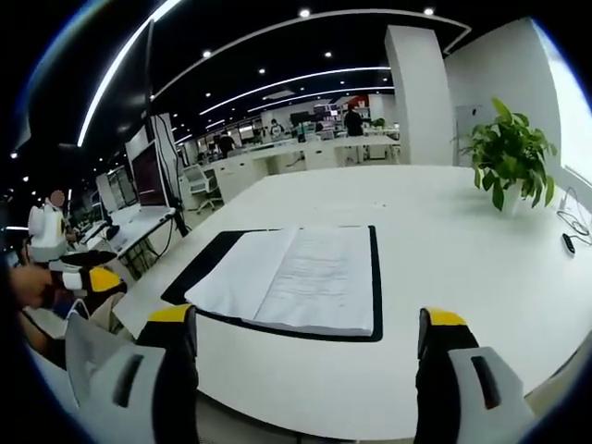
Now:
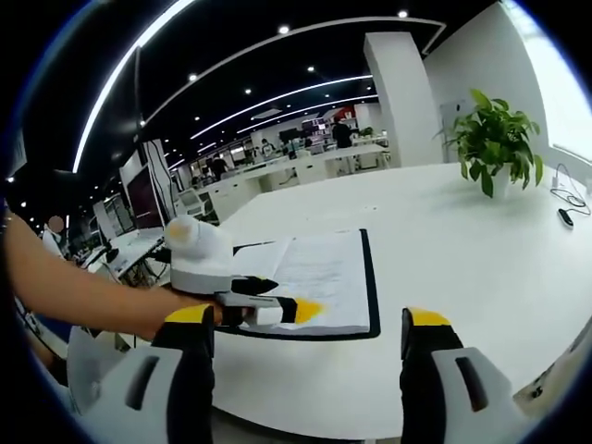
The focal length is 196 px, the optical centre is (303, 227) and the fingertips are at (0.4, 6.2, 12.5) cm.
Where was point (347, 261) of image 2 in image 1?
[354, 259]
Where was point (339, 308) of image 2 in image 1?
[343, 308]
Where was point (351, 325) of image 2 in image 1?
[355, 327]
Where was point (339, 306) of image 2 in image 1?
[343, 306]
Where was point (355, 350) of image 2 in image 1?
[357, 352]
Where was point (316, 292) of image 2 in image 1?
[322, 289]
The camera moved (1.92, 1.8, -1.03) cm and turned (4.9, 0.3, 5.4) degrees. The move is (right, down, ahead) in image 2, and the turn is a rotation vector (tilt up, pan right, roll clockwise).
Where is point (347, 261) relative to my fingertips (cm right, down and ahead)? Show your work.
Match in image 1: (354, 259)
Lens distortion: too large to triangulate
Estimated depth ≈ 38.1 cm
Right of the camera ≈ 8.7 cm
Down from the camera ≈ 6.8 cm
Offset = (right, down, depth) − fingertips = (8.7, 6.8, 38.1) − (0.4, 6.2, 12.5) = (8.3, 0.6, 25.6) cm
Would the fingertips close on that exact spot? no
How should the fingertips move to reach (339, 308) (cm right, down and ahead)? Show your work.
Match in image 1: (343, 308)
Lens distortion: small
Corrected for the turn = (343, 308) rotated by (-4.9, -0.3, -5.4) degrees = (352, 324)
Disparity in y = 324 − 308 = 16 px
Pixels from centre = 324 − 227 = 97 px
Depth = (focal length × move down − pixels from centre × move ahead) ÷ disparity = (196 × 1.8 − 97 × (-1.03)) ÷ 16 = (352.8 − (-99.91)) ÷ 16 = 452.71 ÷ 16 = 28.3 cm
Right of the camera ≈ 5.5 cm
Down from the camera ≈ 12.7 cm
Offset = (right, down, depth) − fingertips = (5.5, 12.7, 28.3) − (0.4, 6.2, 12.5) = (5.1, 6.5, 15.8) cm
Would the fingertips close on that exact spot? no
